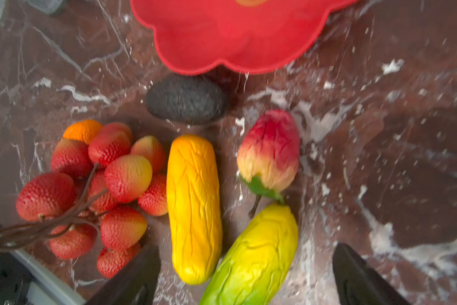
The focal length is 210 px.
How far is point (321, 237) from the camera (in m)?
0.18
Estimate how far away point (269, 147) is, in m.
0.15
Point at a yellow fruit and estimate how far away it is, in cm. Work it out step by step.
Pixel: (194, 207)
Edge pixels: (168, 211), (220, 208)
Apparent size = √((220 - 168)² + (211 - 208)²) = 52 px
Actual size ≈ 4.6 cm
Distance from the camera = focal length × actual size / apparent size = 210 × 4.6 / 52 = 18.6 cm
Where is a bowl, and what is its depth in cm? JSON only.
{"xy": [212, 29], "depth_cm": 23.5}
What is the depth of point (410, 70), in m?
0.17
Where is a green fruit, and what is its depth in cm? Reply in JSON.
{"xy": [250, 264], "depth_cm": 14.0}
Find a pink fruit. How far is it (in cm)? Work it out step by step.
Pixel: (269, 150)
Edge pixels: (244, 138), (298, 157)
Apparent size = √((298 - 244)² + (157 - 138)²) = 57 px
Actual size ≈ 4.5 cm
Distance from the camera = focal length × actual size / apparent size = 210 × 4.5 / 57 = 16.6 cm
